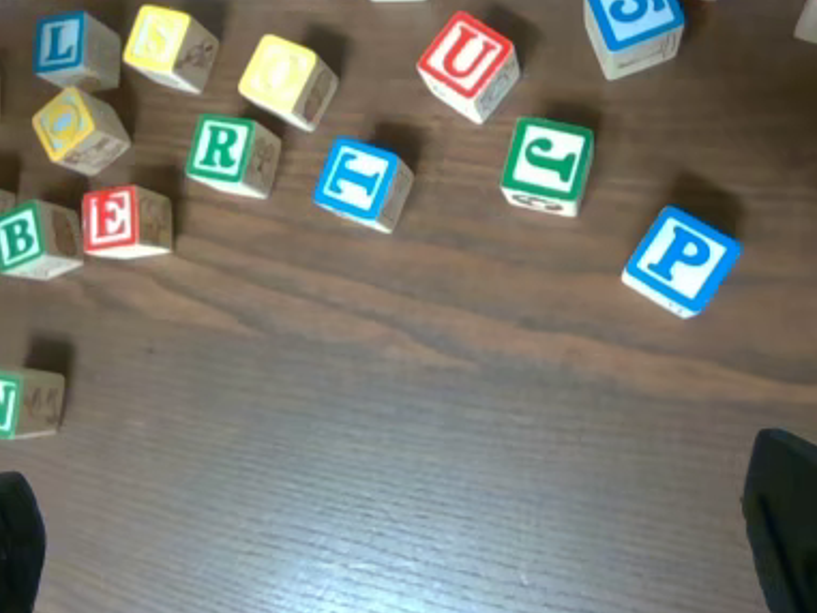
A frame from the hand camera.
1. Seen from the camera, does reaching the yellow-faced cube at pixel column 286, row 86 from its left put the hand between the red-faced cube at pixel column 468, row 65 and the yellow-faced cube at pixel column 286, row 86?
[a] yes
[b] no
b
2. If a robot mixed up left and right and fetched what it thought was the left one of the red-faced cube at pixel column 468, row 65 and the yellow-faced cube at pixel column 286, row 86 in this image, which would it bring, the yellow-faced cube at pixel column 286, row 86 or the red-faced cube at pixel column 468, row 65?
[a] the yellow-faced cube
[b] the red-faced cube
b
